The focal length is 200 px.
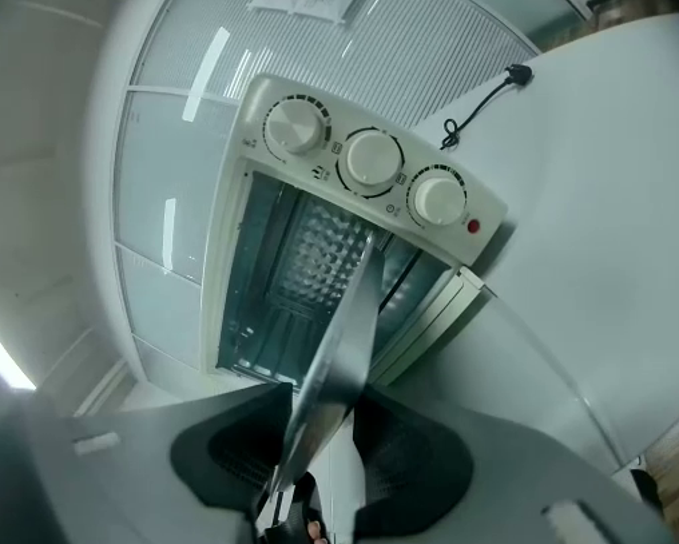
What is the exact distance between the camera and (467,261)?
0.578 ft

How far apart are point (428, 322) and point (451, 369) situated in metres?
0.052

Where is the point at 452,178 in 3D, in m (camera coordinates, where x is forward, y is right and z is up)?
(0.144, 0.090, 0.074)

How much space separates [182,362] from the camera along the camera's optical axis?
5.066ft

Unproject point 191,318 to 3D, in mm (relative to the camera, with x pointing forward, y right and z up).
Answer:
(1277, -1115, -345)

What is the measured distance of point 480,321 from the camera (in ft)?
0.542

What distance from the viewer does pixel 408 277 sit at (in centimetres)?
25.5

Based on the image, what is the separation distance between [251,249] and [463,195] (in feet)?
0.749

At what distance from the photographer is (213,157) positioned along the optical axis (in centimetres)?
81.5

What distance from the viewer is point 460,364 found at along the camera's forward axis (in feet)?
0.537

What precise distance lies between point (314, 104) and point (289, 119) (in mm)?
25

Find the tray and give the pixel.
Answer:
(348,336)

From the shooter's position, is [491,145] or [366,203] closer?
[366,203]

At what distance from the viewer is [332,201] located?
16.7 cm

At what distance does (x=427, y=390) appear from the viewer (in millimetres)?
184

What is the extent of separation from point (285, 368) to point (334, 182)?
0.332 metres

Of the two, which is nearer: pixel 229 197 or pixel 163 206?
pixel 229 197

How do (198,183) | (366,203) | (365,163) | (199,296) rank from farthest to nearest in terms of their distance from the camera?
1. (199,296)
2. (198,183)
3. (366,203)
4. (365,163)
